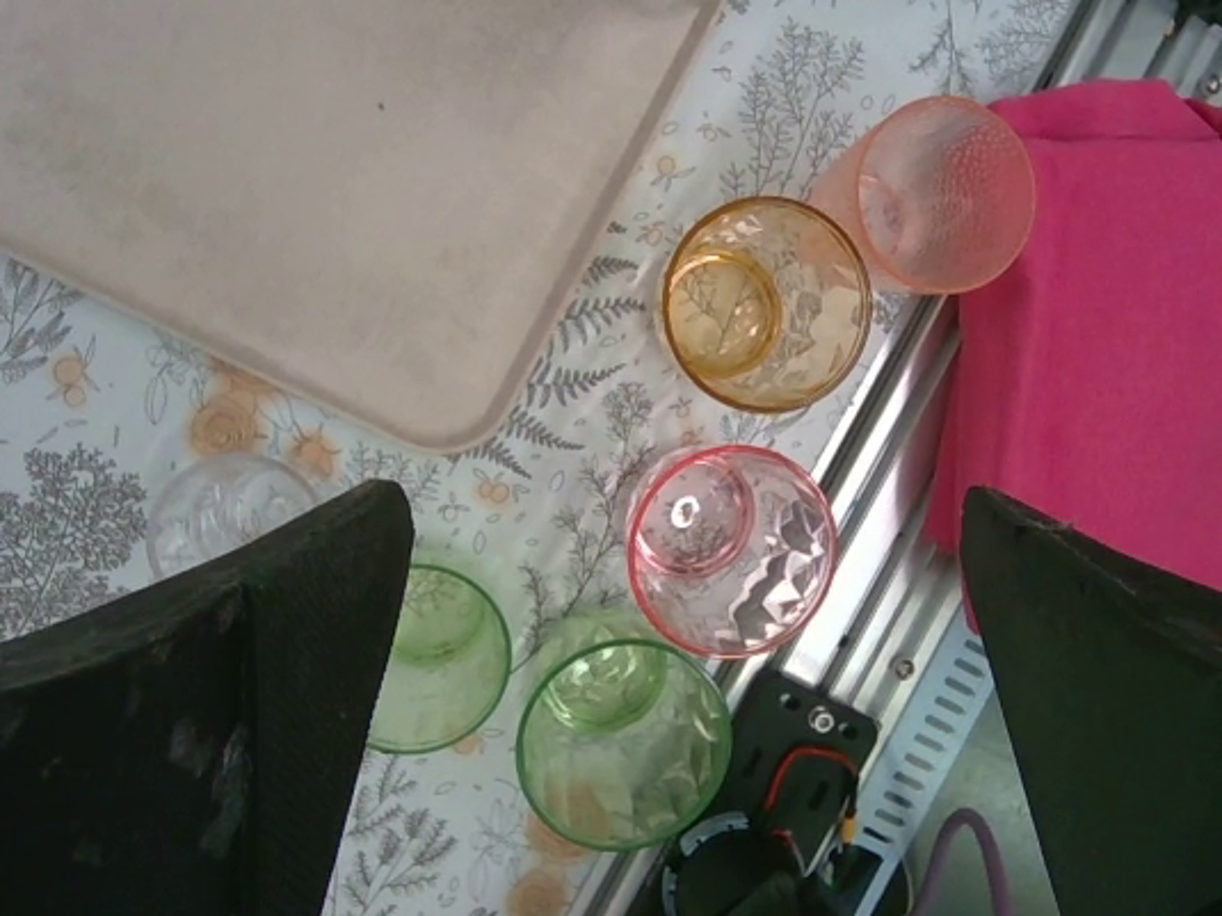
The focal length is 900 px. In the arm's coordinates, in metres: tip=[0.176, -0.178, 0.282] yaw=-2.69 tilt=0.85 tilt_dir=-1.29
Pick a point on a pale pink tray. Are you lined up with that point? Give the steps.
Pale pink tray: pixel (293, 90)
Spot straight below the gripper: (580, 412)
Error right in the picture ≈ -0.125 m
Error up in the picture ≈ 0.144 m
Picture right, in the arm's axes = (cos(yaw), sin(yaw)) = (cos(-2.69), sin(-2.69)) = (-0.900, -0.436)
Picture up, in the arm's axes = (-sin(yaw), cos(yaw)) = (0.436, -0.900)
Move = error right × picture right + error up × picture up = -0.125 × (-0.900, -0.436) + 0.144 × (0.436, -0.900) = (0.175, -0.075) m
New position = tip + move = (0.176, -0.178) + (0.175, -0.075) = (0.351, -0.253) m
Distance to move = √(0.175² + (-0.075)²) = 0.190 m
Lined up (within 0.02 m)? 0.190 ≥ 0.02, so no
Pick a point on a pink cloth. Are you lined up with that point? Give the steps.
Pink cloth: pixel (1140, 320)
Spot straight below the gripper: (580, 412)
Error right in the picture ≈ 0.260 m
Error up in the picture ≈ 0.042 m
Picture right, in the arm's axes = (cos(yaw), sin(yaw)) = (cos(-2.69), sin(-2.69)) = (-0.900, -0.436)
Picture up, in the arm's axes = (-sin(yaw), cos(yaw)) = (0.436, -0.900)
Move = error right × picture right + error up × picture up = 0.260 × (-0.900, -0.436) + 0.042 × (0.436, -0.900) = (-0.216, -0.151) m
New position = tip + move = (0.176, -0.178) + (-0.216, -0.151) = (-0.040, -0.329) m
Distance to move = √((-0.216)² + (-0.151)²) = 0.264 m
Lined up (within 0.02 m)? 0.264 ≥ 0.02, so no
